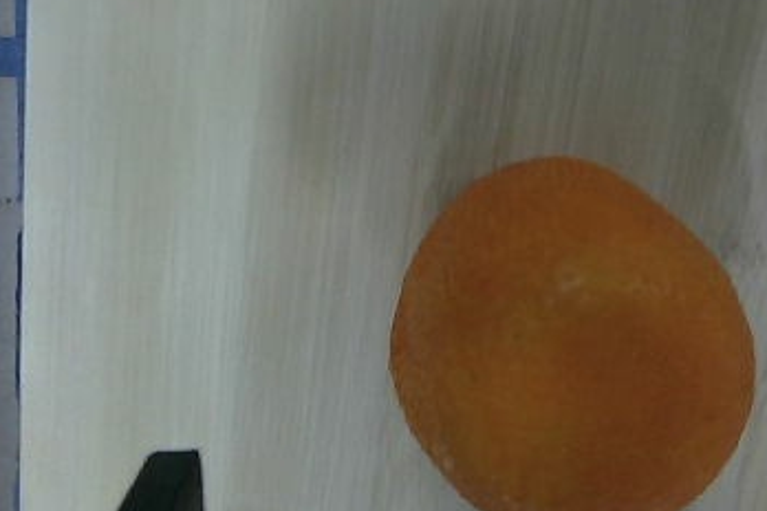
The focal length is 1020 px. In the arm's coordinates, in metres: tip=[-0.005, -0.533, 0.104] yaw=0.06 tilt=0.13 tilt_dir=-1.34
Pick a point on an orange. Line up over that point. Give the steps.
Orange: at (569, 346)
Where the gripper would land: (492, 391)
Gap right in the image ~ 0.015 m
Gap up in the image ~ 0.008 m
Image right, in the arm's axes = (cos(yaw), sin(yaw)) = (cos(0.06), sin(0.06)) = (0.998, 0.060)
Image up, in the arm's axes = (-sin(yaw), cos(yaw)) = (-0.060, 0.998)
Move = gap right * image right + gap up * image up = 0.015 * (0.998, 0.060) + 0.008 * (-0.060, 0.998) = (0.014, 0.009) m
Goal = tip + move = (-0.005, -0.533) + (0.014, 0.009) = (0.009, -0.524) m
Length of the move = sqrt(0.014**2 + 0.009**2) = 0.017 m
Lined up to begin with (within 0.02 m)? 0.017 < 0.02, so yes
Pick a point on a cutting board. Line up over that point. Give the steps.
Cutting board: at (267, 18)
Where the gripper would land: (492, 391)
Gap right in the image ~ -0.047 m
Gap up in the image ~ 0.059 m
Image right, in the arm's axes = (cos(yaw), sin(yaw)) = (cos(0.06), sin(0.06)) = (0.998, 0.060)
Image up, in the arm's axes = (-sin(yaw), cos(yaw)) = (-0.060, 0.998)
Move = gap right * image right + gap up * image up = -0.047 * (0.998, 0.060) + 0.059 * (-0.060, 0.998) = (-0.050, 0.056) m
Goal = tip + move = (-0.005, -0.533) + (-0.050, 0.056) = (-0.055, -0.477) m
Length of the move = sqrt((-0.050)**2 + 0.056**2) = 0.075 m
Lined up to begin with (within 0.02 m)? 0.075 >= 0.02, so no
